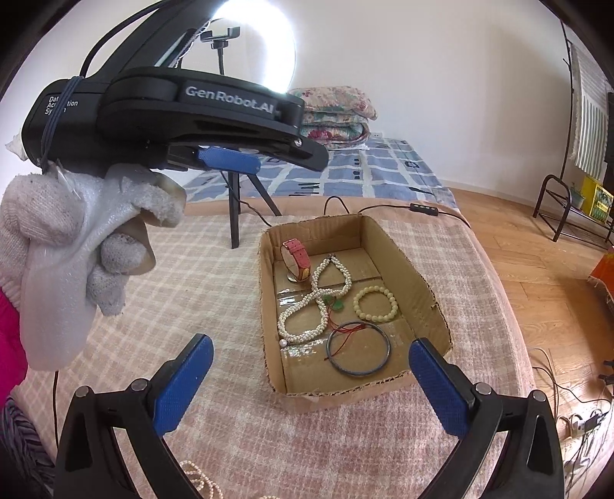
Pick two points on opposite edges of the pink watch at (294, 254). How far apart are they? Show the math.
True size ≈ 5.6 cm
Opposite edges: (289, 240), (304, 279)
Apparent size = sqrt((304 - 289)^2 + (279 - 240)^2) = 42 px
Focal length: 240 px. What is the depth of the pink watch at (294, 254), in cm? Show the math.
Depth = focal length * true size / apparent size = 240 * 5.6 / 42 = 32.0 cm
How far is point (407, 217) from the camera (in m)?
0.463
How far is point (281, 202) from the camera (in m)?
0.554
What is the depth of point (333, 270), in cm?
34.7
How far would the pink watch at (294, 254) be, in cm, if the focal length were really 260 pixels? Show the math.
Depth = focal length * true size / apparent size = 260 * 5.6 / 42 = 34.7 cm
